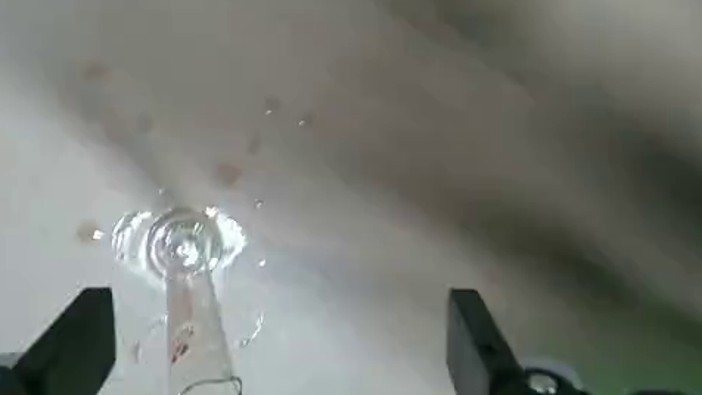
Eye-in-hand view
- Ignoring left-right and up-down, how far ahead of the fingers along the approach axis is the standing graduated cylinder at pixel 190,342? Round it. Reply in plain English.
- About 4 in along the axis.
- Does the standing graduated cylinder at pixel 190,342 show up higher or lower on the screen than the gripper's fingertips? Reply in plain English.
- In the photo, the standing graduated cylinder at pixel 190,342 appears lower than the gripper's fingertips.
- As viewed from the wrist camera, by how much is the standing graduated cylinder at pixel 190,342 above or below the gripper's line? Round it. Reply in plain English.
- Just 3 in down.
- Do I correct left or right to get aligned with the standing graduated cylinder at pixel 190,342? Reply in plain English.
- That's left.
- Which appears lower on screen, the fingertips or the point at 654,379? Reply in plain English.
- The point at 654,379 is lower in the photo.
